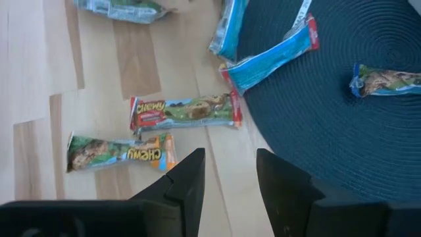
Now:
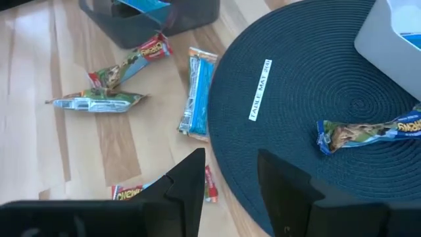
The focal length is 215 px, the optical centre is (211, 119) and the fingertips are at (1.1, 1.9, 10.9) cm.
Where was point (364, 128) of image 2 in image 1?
[402, 75]
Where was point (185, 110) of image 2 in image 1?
[217, 30]
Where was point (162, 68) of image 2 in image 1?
out of view
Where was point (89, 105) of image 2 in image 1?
[109, 9]
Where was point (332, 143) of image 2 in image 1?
[364, 88]
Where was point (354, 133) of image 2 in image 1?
[389, 80]
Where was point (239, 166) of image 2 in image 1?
[267, 98]
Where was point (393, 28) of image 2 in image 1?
out of view
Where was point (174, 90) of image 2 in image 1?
[204, 9]
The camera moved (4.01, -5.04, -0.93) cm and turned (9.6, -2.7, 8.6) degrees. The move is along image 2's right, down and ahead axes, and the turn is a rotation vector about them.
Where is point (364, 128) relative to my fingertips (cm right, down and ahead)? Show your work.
In image 1: (402, 75)
Lens distortion: small
Corrected for the turn = (402, 75) rotated by (-9.6, 2.7, -8.6) degrees = (408, 81)
Shift in y = 81 - 128 = -47 px
Pixels from centre = 81 - 119 = -38 px
Depth = (focal length · move down - pixels from centre · move ahead) / shift = (215 · (-5.04) - (-38) · (-0.93)) / (-47) = (-1083.6 - 35.34) / (-47) = -1118.94 / (-47) = 23.8 cm
Right of the camera ≈ 17.2 cm
Down from the camera ≈ 0.9 cm
From the fingertips = (right, down, depth) - fingertips = (17.2, 0.9, 23.8) - (1.1, 1.9, 10.9) = (16.1, -1.0, 12.9) cm
Between the fingers? no
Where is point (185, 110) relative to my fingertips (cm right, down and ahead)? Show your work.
In image 1: (217, 30)
Lens distortion: small
Corrected for the turn = (217, 30) rotated by (-9.6, 2.7, -8.6) degrees = (216, 69)
Shift in y = 69 - 110 = -41 px
Pixels from centre = 69 - 119 = -50 px
Depth = (focal length · move down - pixels from centre · move ahead) / shift = (215 · (-5.04) - (-50) · (-0.93)) / (-41) = (-1083.6 - 46.5) / (-41) = -1130.1 / (-41) = 27.6 cm
Right of the camera = (x - centre x) · depth / focal length = (185 - 211) · 27.6 / 215 = -3.3 cm
Down from the camera = (y - centre y) · depth / focal length = (110 - 119) · 27.6 / 215 = -1.2 cm
From the fingertips = (right, down, depth) - fingertips = (-3.3, -1.2, 27.6) - (1.1, 1.9, 10.9) = (-4.4, -3.1, 16.7) cm
Between the fingers? no
